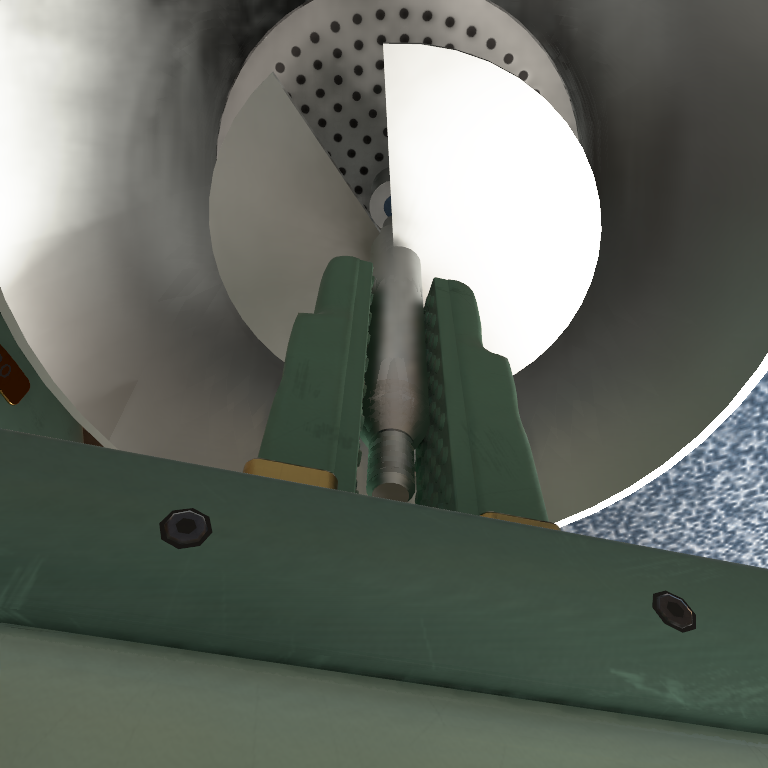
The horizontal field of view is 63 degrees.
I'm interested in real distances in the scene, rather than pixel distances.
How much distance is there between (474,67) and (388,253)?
4.6 cm

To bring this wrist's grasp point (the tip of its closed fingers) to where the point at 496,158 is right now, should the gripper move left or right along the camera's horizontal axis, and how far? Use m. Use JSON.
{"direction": "right", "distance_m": 0.024}

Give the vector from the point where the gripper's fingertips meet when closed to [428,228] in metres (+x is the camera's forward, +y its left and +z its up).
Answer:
(0.007, -0.009, 0.020)

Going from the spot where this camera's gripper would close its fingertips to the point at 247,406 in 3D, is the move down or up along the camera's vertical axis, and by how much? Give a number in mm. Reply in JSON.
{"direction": "down", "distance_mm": 27}

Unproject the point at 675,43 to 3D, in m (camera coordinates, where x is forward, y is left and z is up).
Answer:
(0.151, -0.071, 0.083)

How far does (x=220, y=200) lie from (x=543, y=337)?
0.101 meters

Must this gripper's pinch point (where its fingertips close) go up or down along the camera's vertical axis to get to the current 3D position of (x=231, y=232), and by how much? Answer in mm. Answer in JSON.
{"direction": "up", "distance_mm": 24}

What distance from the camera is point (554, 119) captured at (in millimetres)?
142

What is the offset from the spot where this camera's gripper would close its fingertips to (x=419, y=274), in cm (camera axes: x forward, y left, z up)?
(0.5, -0.7, 0.8)

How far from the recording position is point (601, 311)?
212 mm

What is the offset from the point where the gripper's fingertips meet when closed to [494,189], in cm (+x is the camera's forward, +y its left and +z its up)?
(0.1, -2.5, 2.8)

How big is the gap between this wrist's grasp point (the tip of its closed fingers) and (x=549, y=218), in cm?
4.6

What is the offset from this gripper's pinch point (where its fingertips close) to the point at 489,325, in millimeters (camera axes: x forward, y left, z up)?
(30, -28, -2)

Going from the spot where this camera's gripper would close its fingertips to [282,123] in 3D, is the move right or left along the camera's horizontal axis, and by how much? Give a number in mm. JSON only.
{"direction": "left", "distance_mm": 29}

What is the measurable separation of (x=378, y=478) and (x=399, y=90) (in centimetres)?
8.7

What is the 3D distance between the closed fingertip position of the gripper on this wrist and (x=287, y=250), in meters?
0.044

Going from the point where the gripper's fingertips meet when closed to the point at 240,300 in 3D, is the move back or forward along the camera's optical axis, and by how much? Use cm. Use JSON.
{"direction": "forward", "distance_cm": 4.0}

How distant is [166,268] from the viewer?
0.671 ft

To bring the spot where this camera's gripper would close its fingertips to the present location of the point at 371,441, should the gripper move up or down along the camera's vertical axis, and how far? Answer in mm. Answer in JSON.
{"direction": "down", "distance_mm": 29}

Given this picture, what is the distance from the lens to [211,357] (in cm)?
21.9
